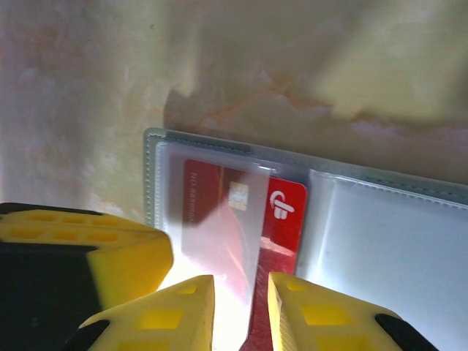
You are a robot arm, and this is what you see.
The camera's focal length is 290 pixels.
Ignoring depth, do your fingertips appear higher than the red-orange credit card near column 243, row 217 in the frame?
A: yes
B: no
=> B
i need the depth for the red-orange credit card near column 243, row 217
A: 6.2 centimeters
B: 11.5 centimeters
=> B
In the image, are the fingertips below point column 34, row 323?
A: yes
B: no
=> B
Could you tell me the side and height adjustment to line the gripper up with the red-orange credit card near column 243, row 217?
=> 0.1 centimeters to the right, then 0.8 centimeters up
